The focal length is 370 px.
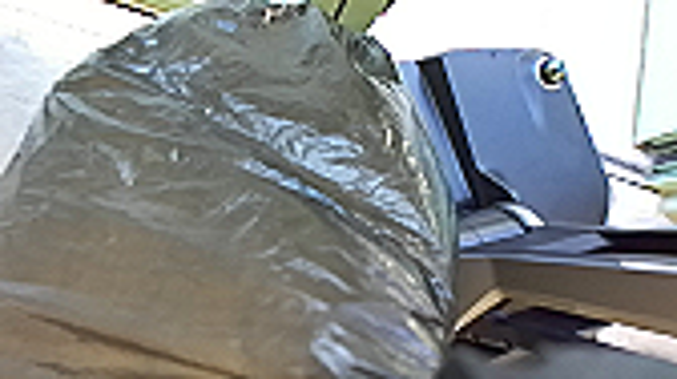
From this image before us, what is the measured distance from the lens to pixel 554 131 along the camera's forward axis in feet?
1.88

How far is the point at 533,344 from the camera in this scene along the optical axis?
25.9 centimetres

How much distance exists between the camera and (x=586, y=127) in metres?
0.59

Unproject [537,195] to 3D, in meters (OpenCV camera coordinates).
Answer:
(0.295, 0.007, 0.541)

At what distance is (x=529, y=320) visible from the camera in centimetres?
26.9

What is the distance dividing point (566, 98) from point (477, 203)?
0.25 meters

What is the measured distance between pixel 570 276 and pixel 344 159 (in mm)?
161

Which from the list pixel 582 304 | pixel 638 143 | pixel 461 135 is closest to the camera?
pixel 582 304

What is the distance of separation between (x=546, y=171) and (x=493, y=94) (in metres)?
0.14

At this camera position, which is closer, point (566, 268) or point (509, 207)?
point (566, 268)

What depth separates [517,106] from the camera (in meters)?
0.56

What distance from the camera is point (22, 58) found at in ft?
2.00

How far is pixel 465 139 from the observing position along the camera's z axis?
530 mm

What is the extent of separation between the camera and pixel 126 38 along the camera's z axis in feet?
0.60

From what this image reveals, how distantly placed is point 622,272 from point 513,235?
0.21 m

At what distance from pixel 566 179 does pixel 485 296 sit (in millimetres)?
385

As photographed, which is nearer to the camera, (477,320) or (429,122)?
(477,320)

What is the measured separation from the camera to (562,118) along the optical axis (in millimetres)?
582

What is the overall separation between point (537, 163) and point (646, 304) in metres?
0.42

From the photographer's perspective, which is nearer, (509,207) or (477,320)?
(477,320)

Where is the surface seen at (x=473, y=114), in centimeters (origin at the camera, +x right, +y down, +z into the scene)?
(19.9, -11.2, 54.0)

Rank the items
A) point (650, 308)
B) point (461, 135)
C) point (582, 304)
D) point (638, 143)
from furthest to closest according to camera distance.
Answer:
point (638, 143) > point (461, 135) > point (582, 304) > point (650, 308)

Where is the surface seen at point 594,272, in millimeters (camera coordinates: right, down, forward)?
(141, 45, 201)
